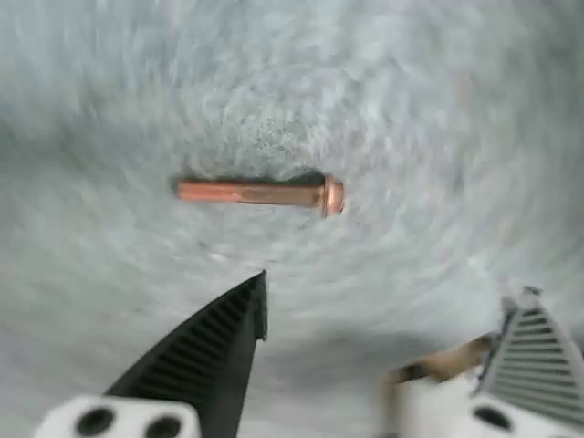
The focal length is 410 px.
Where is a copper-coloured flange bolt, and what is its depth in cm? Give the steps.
Position in the image: (327, 196)
Edge pixels: (198, 201), (343, 195)
Size in pixels = √((343 − 198)² + (201 − 195)²) = 145 px
Actual size ≈ 6.7 cm
Depth = focal length × actual size / size in pixels = 410 × 6.7 / 145 = 18.9 cm
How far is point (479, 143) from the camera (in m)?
0.18
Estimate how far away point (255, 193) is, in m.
0.18
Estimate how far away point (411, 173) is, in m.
0.19
